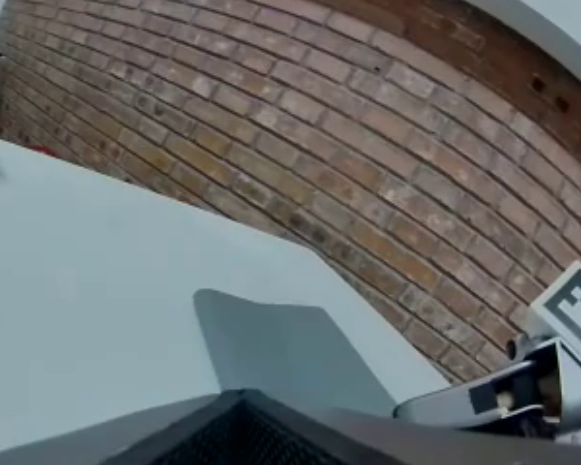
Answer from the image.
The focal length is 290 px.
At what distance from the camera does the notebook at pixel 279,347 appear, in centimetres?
26.0cm
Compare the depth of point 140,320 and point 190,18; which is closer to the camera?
point 140,320
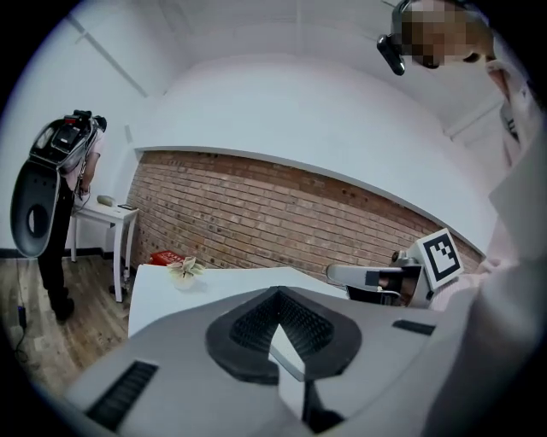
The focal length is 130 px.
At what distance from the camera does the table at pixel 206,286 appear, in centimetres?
34.3cm
